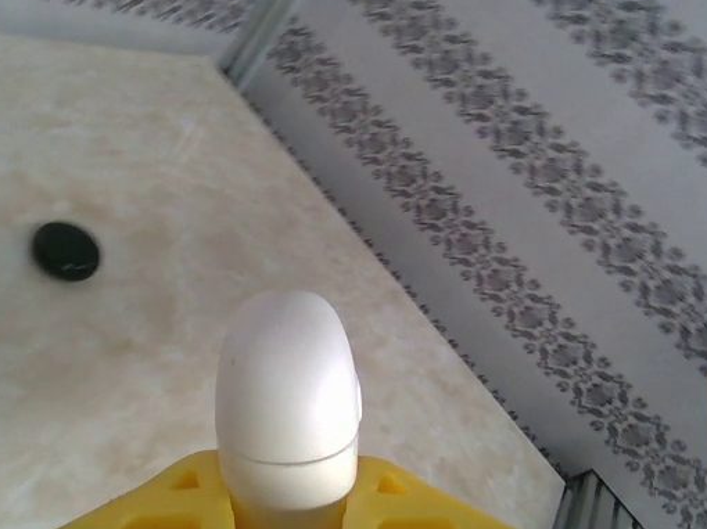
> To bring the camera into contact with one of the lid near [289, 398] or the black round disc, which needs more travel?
the black round disc
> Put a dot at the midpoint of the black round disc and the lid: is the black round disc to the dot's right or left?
left
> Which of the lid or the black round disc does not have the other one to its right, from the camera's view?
the lid
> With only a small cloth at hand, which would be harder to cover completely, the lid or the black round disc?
the black round disc
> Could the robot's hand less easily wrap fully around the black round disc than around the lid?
yes
